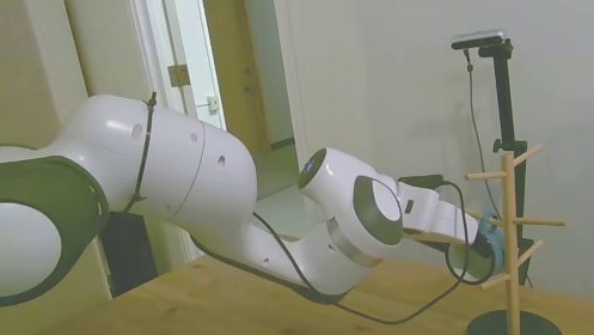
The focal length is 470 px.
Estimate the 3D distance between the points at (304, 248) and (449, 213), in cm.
21.4
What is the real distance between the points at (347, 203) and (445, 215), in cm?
15.0
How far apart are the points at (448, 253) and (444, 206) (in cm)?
20.6
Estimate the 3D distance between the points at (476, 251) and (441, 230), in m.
0.13
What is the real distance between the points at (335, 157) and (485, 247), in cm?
31.2
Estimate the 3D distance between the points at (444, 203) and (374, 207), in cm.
11.2
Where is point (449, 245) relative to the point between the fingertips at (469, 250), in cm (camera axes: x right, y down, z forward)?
-2.5, -0.4, 3.2
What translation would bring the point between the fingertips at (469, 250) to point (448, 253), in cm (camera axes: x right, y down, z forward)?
-2.8, 0.9, 3.0
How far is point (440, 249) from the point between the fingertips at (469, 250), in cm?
5.0
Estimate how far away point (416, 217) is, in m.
0.67
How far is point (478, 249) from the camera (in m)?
0.75
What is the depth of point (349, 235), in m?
0.60
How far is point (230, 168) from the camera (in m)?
0.53
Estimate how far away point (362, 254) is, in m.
0.60
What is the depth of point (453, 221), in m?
0.67
